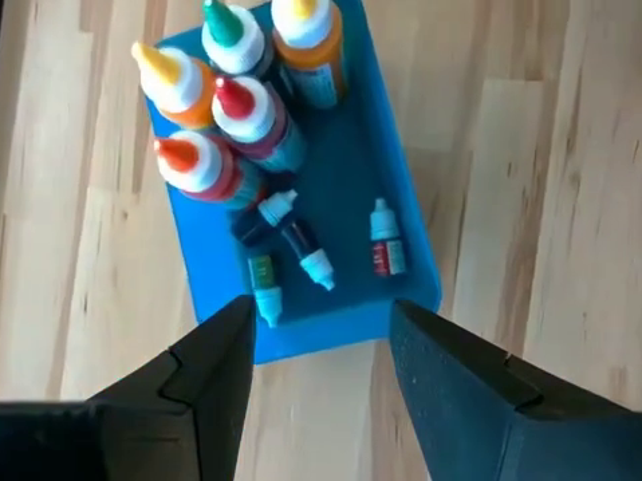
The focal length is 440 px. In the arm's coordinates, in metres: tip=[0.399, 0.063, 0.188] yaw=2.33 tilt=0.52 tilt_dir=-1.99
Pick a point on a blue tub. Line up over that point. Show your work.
Blue tub: pixel (334, 319)
Where the gripper would land: (365, 309)
Gap right in the picture ≈ -0.019 m
Gap up in the picture ≈ -0.005 m
Picture right, in the arm's axes = (cos(yaw), sin(yaw)) = (cos(2.33), sin(2.33)) = (-0.688, 0.725)
Picture up, in the arm's axes = (-sin(yaw), cos(yaw)) = (-0.725, -0.688)
Move = gap right × picture right + gap up × picture up = -0.019 × (-0.688, 0.725) + (-0.005) × (-0.725, -0.688) = (0.017, -0.010) m
Goal = tip + move = (0.399, 0.063) + (0.017, -0.010) = (0.416, 0.053) m
Distance to move = √(0.017² + (-0.010)²) = 0.01972 m
Lined up already (within 0.02 m)? 0.01972 < 0.02, so yes
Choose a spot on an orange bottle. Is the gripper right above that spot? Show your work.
Orange bottle: pixel (319, 22)
Where the gripper would land: (365, 309)
Gap right in the picture ≈ -0.012 m
Gap up in the picture ≈ 0.130 m
Picture right, in the arm's axes = (cos(yaw), sin(yaw)) = (cos(2.33), sin(2.33)) = (-0.688, 0.725)
Picture up, in the arm's axes = (-sin(yaw), cos(yaw)) = (-0.725, -0.688)
Move = gap right × picture right + gap up × picture up = -0.012 × (-0.688, 0.725) + 0.130 × (-0.725, -0.688) = (-0.086, -0.098) m
Goal = tip + move = (0.399, 0.063) + (-0.086, -0.098) = (0.313, -0.035) m
Distance to move = √((-0.086)² + (-0.098)²) = 0.130 m
Lined up (within 0.02 m)? 0.130 ≥ 0.02, so no
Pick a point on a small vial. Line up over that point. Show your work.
Small vial: pixel (388, 249)
Where the gripper would land: (365, 309)
Gap right in the picture ≈ 0.015 m
Gap up in the picture ≈ 0.036 m
Picture right, in the arm's axes = (cos(yaw), sin(yaw)) = (cos(2.33), sin(2.33)) = (-0.688, 0.725)
Picture up, in the arm's axes = (-sin(yaw), cos(yaw)) = (-0.725, -0.688)
Move = gap right × picture right + gap up × picture up = 0.015 × (-0.688, 0.725) + 0.036 × (-0.725, -0.688) = (-0.036, -0.014) m
Goal = tip + move = (0.399, 0.063) + (-0.036, -0.014) = (0.363, 0.049) m
Distance to move = √((-0.036)² + (-0.014)²) = 0.039 m
Lined up already (within 0.02 m)? 0.039 ≥ 0.02, so no
